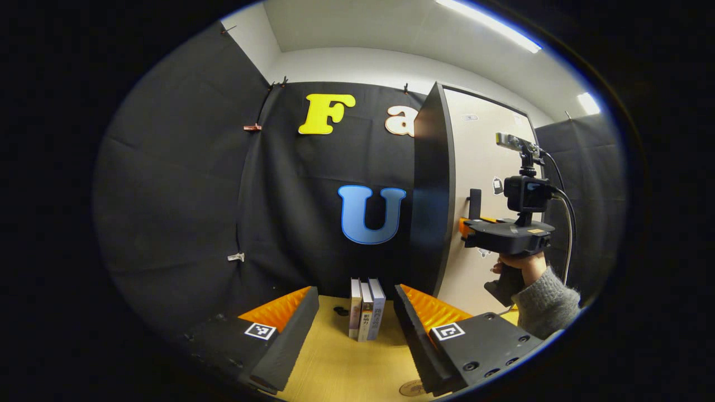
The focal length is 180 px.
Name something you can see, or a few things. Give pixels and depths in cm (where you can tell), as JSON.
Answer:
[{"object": "wooden table", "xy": [341, 368]}, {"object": "round coaster", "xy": [413, 388]}, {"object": "handle", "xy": [475, 202], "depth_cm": 33.0}]

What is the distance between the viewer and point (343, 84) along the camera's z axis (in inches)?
34.39

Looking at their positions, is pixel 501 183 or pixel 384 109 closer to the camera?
pixel 501 183

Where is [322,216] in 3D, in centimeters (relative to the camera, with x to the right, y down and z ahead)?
(-15.8, 6.8, 82.6)

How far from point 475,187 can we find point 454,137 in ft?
0.482

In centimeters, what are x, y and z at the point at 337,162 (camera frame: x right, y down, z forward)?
(-9.2, -22.4, 83.6)

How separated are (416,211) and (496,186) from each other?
0.326 m

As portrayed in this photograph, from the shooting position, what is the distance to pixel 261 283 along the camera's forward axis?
2.547 ft

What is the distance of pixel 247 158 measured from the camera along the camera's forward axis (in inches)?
29.64

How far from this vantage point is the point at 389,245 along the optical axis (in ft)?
2.727

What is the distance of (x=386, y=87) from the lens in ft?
3.013

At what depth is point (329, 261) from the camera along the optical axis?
824mm

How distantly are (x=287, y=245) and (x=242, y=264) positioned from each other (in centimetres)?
27.3

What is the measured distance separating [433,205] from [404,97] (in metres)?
0.897

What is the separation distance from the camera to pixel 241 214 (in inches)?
28.95

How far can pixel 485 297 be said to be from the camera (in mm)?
353

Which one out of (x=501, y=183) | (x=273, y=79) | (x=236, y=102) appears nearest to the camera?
(x=501, y=183)

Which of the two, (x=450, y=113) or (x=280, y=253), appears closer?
(x=450, y=113)
